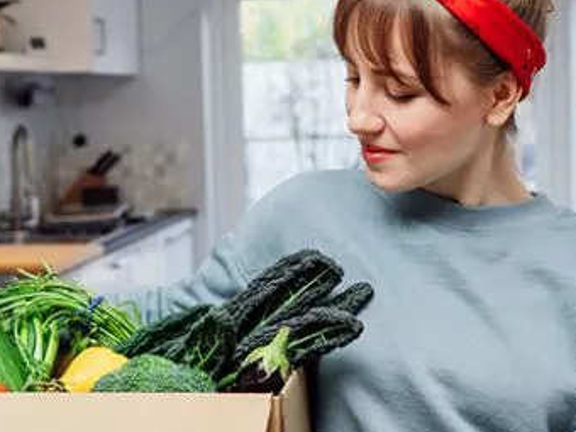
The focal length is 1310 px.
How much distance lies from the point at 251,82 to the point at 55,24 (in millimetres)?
1119

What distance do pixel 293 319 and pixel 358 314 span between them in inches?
5.0

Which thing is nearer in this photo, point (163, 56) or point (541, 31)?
point (541, 31)

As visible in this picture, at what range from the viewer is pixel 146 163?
5.86m

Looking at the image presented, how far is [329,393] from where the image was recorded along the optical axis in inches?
47.6

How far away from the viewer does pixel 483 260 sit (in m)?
1.24

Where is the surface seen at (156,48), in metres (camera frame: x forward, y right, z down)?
(5.81, -0.58, -0.74)

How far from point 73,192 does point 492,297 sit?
181 inches

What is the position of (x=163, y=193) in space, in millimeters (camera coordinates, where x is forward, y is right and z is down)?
(5853, -557, -98)

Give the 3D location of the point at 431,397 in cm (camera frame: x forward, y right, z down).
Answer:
(117, 13, 16)

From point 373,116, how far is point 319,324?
21 cm

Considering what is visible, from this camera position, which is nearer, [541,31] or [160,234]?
[541,31]

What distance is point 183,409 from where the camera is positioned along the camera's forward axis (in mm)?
951

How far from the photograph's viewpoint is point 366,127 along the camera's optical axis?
1.18 m

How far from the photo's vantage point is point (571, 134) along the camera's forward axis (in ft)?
16.9

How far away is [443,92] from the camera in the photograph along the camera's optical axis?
45.8 inches

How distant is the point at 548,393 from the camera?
117 cm

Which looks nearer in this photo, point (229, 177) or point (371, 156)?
point (371, 156)

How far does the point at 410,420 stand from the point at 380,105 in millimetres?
285

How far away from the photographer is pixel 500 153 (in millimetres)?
1308

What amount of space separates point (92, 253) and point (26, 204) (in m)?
1.30
